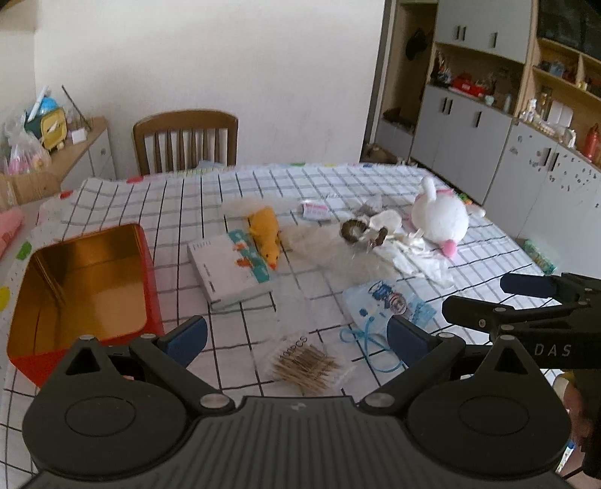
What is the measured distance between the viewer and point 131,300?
0.31 meters

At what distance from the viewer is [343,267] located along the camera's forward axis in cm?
38.7

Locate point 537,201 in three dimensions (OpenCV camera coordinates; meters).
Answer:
(1.723, -0.357, 1.447)

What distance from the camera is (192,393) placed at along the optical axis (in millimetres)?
64

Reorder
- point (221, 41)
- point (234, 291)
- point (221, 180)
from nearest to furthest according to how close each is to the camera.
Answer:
point (234, 291)
point (221, 180)
point (221, 41)

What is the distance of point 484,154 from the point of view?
181.5cm

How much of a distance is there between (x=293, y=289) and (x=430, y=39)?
3225 mm

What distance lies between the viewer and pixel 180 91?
97.8 cm

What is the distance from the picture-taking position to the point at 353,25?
1.01 meters

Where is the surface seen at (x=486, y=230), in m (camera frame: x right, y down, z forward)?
(0.421, -0.046, 0.526)

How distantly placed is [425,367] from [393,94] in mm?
3460

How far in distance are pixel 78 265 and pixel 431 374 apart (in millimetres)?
434

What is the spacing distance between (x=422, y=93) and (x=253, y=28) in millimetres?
2102

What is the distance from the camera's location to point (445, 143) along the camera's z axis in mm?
2172

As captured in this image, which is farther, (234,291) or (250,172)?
(250,172)

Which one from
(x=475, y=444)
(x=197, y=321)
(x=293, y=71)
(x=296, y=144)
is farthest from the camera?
(x=296, y=144)

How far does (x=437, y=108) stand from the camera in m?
2.12

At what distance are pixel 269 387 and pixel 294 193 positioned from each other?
387mm

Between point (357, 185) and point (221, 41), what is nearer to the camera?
point (357, 185)

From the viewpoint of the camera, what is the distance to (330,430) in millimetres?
49

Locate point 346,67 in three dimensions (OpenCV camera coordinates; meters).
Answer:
(0.242, -0.900, 1.158)

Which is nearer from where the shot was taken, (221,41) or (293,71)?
(221,41)

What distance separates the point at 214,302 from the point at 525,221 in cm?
221.8
